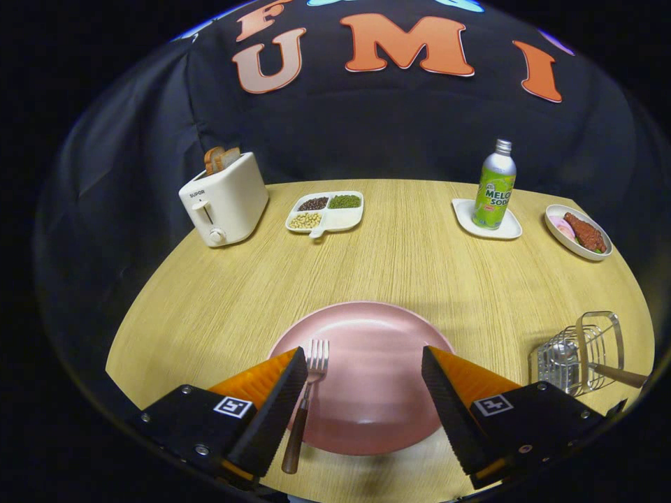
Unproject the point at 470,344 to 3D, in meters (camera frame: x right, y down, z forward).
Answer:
(0.156, 0.126, 0.214)

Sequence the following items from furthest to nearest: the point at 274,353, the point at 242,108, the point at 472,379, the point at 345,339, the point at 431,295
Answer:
the point at 242,108 > the point at 431,295 > the point at 345,339 > the point at 274,353 > the point at 472,379

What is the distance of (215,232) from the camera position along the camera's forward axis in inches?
16.83

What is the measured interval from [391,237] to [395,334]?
21.5 cm

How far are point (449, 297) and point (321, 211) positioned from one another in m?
0.324

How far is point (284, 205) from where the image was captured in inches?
23.08

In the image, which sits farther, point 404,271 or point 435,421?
point 404,271

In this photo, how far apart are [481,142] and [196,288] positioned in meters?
0.838

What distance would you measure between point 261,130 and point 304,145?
0.651ft

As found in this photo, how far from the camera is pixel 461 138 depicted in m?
0.525

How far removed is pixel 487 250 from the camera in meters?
0.334

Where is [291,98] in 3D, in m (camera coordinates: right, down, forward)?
(-0.167, -0.585, 0.587)

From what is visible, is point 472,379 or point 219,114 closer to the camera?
point 472,379

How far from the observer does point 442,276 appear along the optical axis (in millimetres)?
310

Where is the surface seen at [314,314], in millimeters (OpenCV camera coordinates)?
(-26, 85, 263)

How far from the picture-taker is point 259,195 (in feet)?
1.758

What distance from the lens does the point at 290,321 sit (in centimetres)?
29.1

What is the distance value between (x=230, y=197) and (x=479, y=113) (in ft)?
2.272

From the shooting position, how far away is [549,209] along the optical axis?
353mm

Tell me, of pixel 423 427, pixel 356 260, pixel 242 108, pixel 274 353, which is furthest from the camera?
pixel 242 108

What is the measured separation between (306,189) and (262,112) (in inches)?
16.44

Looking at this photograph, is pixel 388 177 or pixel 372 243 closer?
pixel 372 243

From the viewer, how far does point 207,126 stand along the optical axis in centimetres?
70.9
